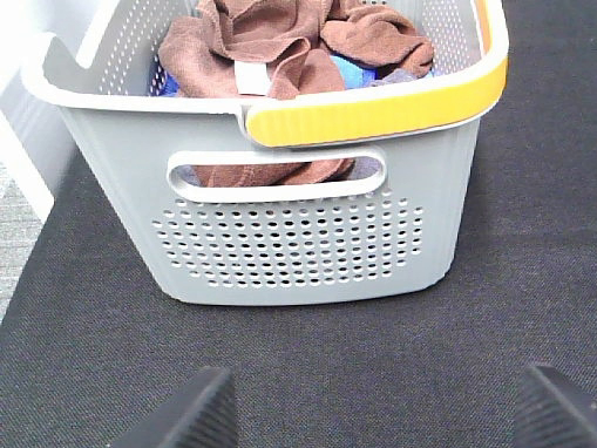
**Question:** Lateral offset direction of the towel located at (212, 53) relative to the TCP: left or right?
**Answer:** left

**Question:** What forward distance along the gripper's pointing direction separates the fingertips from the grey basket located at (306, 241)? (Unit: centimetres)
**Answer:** 24.1

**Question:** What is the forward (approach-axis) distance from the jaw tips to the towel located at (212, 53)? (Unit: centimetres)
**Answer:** 41.2

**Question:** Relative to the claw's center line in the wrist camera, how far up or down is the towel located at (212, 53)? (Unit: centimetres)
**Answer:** 5.8 up

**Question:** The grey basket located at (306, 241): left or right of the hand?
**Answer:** left

